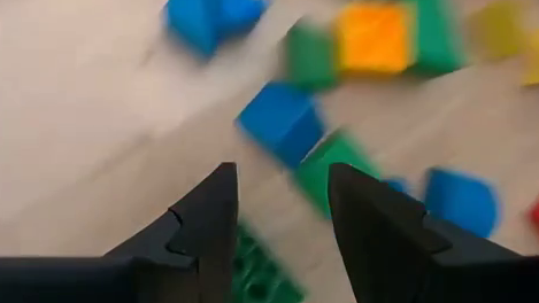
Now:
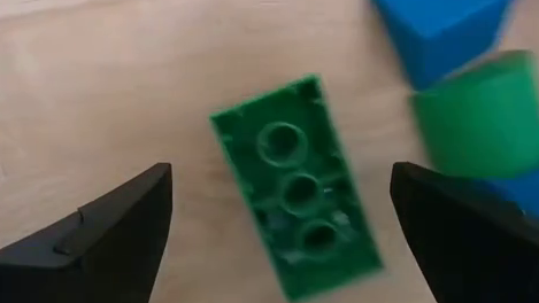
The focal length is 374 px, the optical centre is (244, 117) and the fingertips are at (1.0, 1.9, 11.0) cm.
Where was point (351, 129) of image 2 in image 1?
[257, 211]
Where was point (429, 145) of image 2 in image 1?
[315, 200]
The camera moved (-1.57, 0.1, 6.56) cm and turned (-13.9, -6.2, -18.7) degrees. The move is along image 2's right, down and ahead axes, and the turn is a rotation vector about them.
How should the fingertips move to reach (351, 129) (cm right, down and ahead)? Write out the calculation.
Same point in image 1: (257, 211)
Lens distortion: small
Corrected for the turn = (257, 211) rotated by (13.9, 6.2, 18.7) degrees = (281, 126)
Parallax in x = 281 - 351 = -70 px
Pixels from centre = 281 - 244 = 37 px
Depth = (focal length * move right - pixels from centre * move ahead) / parallax = (374 * (-1.57) - 37 * 6.56) / (-70) = (-587.18 - 242.72) / (-70) = -829.9 / (-70) = 11.9 cm
Right of the camera = (x - centre x) * depth / focal length = (351 - 244) * 11.9 / 374 = 3.4 cm
Down from the camera = (y - centre y) * depth / focal length = (129 - 117) * 11.9 / 374 = 0.4 cm
From the fingertips = (right, down, depth) - fingertips = (3.4, 0.4, 11.9) - (1.0, 1.9, 11.0) = (2.4, -1.5, 0.9) cm
Would closing now pinch that exact spot? maybe
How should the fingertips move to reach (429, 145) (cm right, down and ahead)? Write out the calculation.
Same point in image 1: (315, 200)
Lens distortion: small
Corrected for the turn = (315, 200) rotated by (13.9, 6.2, 18.7) degrees = (339, 135)
Parallax in x = 339 - 429 = -90 px
Pixels from centre = 339 - 244 = 95 px
Depth = (focal length * move right - pixels from centre * move ahead) / parallax = (374 * (-1.57) - 95 * 6.56) / (-90) = (-587.18 - 623.2) / (-90) = -1210.38 / (-90) = 13.4 cm
Right of the camera = (x - centre x) * depth / focal length = (429 - 244) * 13.4 / 374 = 6.6 cm
Down from the camera = (y - centre y) * depth / focal length = (145 - 117) * 13.4 / 374 = 1.0 cm
From the fingertips = (right, down, depth) - fingertips = (6.6, 1.0, 13.4) - (1.0, 1.9, 11.0) = (5.6, -0.9, 2.4) cm
Would closing now pinch that exact spot? no
